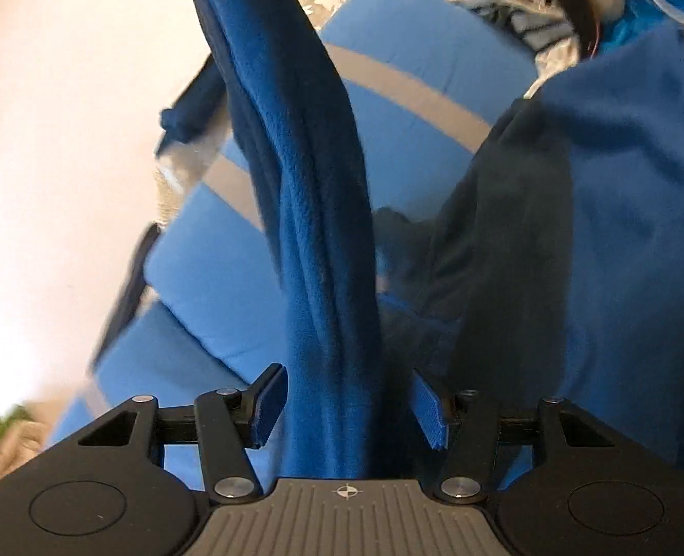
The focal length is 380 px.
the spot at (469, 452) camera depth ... 7.0 cm
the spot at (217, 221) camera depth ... 49.1 cm
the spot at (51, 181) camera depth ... 70.7 cm
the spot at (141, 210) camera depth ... 74.9 cm
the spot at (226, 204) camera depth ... 49.0 cm
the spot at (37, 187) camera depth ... 70.3 cm
